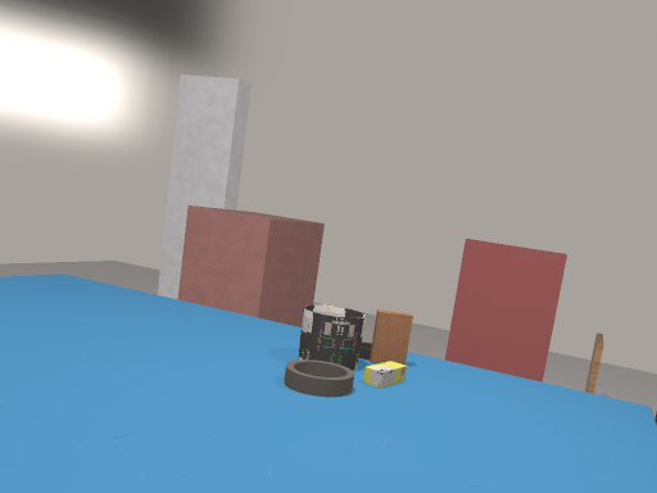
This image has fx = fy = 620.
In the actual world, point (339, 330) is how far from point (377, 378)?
Approximately 98 millimetres.
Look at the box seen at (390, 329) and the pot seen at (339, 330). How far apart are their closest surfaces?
Approximately 32 millimetres.
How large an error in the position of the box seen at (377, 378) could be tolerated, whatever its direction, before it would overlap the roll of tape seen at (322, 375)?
Approximately 32 millimetres.
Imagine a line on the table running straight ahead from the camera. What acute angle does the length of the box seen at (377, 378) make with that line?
Approximately 37°.
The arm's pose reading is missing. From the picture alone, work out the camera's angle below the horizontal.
Approximately 4°.
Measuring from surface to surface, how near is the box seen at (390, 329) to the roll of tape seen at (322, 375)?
Approximately 143 millimetres.
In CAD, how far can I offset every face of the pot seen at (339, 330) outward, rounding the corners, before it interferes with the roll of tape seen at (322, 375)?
Approximately 38 millimetres.
